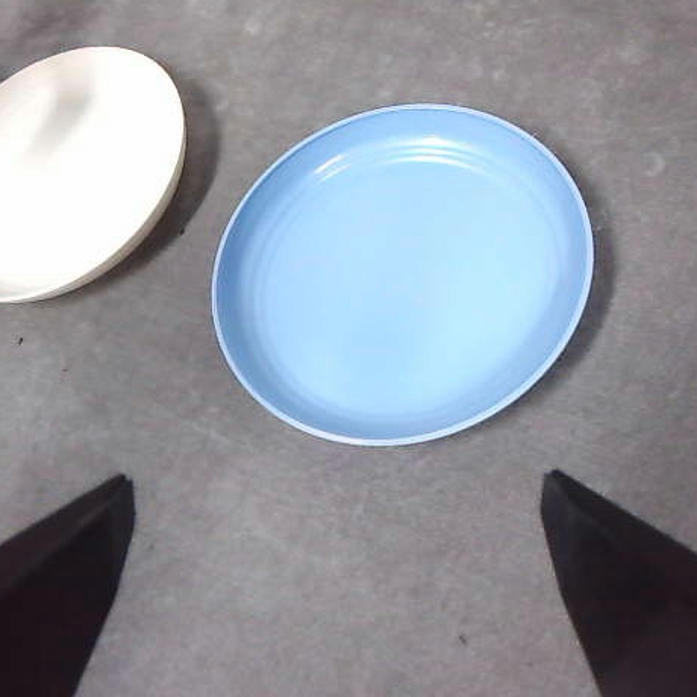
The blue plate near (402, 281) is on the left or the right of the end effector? right
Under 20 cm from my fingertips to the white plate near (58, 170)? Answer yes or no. no
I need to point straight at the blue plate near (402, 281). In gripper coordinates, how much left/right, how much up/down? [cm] right by 3.5 and down by 3.7
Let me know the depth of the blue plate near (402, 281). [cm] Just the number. 37.1
